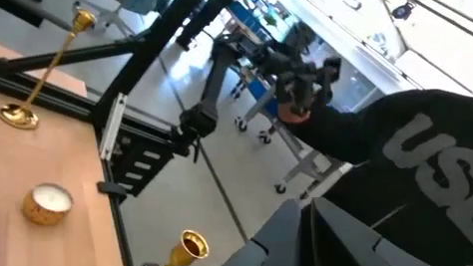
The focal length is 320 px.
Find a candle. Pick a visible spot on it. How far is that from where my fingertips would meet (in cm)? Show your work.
Where the fingertips would meet: at (303, 209), depth: about 11.0 cm
Candle: at (47, 205), depth: about 47.3 cm
Ahead = object depth - fingertip depth = 47.3 - 11.0 = 36.3 cm
Right of the fingertips: about -34.4 cm
Down from the fingertips: about 5.9 cm
Straight-line distance = sqrt(ahead^2 + right^2 + down^2) = sqrt(36.3^2 + (-34.4)^2 + 5.9^2) = 50.4 cm
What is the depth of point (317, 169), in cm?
390.2
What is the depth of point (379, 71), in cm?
479.2
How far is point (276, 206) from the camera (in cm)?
338.9
